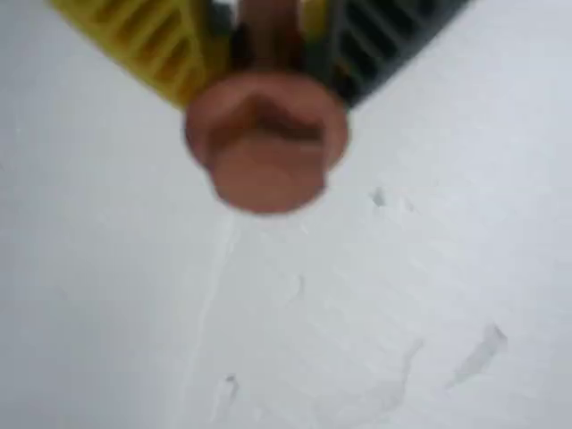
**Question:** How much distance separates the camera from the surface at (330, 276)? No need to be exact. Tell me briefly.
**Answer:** 24 cm.

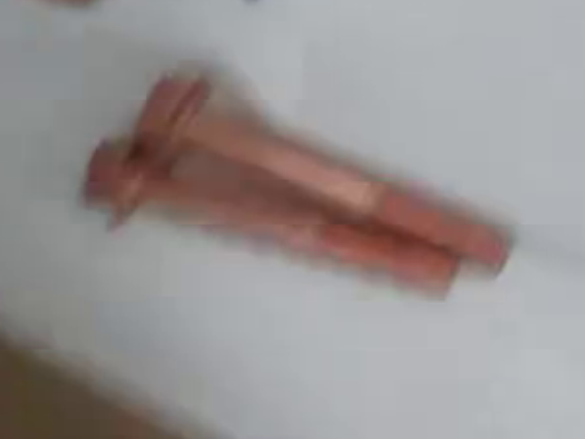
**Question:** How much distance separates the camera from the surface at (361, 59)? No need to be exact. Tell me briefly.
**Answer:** 35 cm.

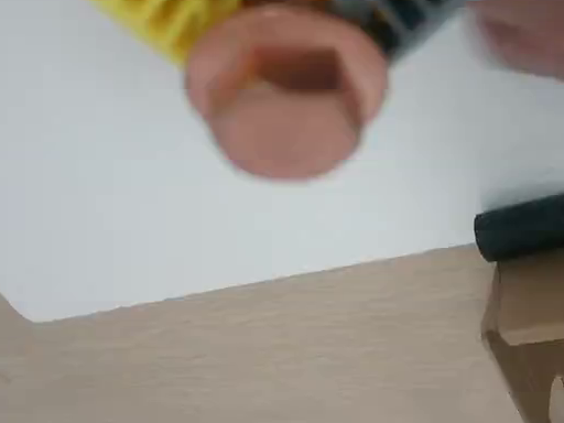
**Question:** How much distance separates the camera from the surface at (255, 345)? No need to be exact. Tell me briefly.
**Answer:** 30 cm.

